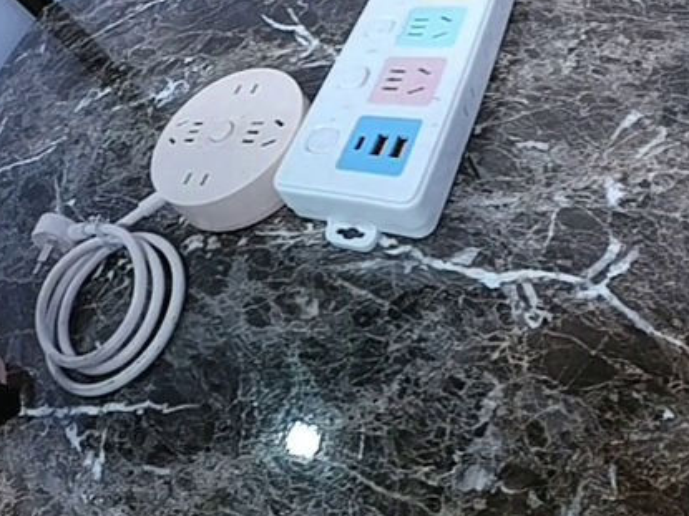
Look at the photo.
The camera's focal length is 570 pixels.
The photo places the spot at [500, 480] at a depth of 197 millimeters.
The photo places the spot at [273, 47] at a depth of 387 millimeters.
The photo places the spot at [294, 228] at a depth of 295 millimeters.
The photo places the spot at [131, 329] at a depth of 292 millimeters.
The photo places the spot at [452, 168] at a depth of 266 millimeters.
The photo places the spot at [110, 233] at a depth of 320 millimeters.
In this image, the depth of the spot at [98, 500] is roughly 256 millimeters.
